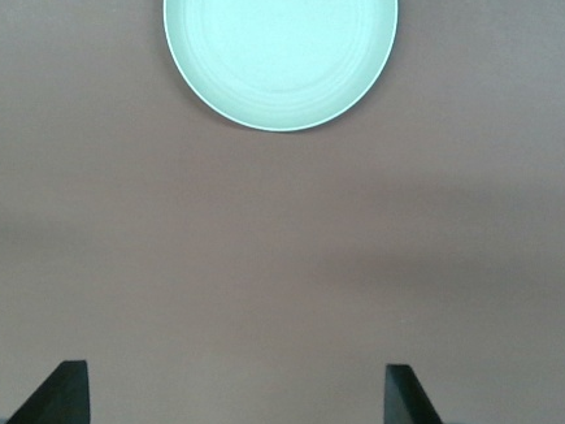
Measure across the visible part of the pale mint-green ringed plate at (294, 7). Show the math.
Actual span ≈ 22.4 cm
Opposite edges: (164, 7), (396, 7)
Span in the image = 396 - 164 = 232 px
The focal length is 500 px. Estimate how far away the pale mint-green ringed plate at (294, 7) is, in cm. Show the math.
Depth = focal length × actual span / span in the image = 500 × 22.4 / 232 = 48.3 cm
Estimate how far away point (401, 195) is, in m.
0.552
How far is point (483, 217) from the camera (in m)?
0.560
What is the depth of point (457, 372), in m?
0.610
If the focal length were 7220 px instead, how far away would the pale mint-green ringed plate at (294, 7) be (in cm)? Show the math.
Depth = focal length × actual span / span in the image = 7220 × 22.4 / 232 = 697.1 cm
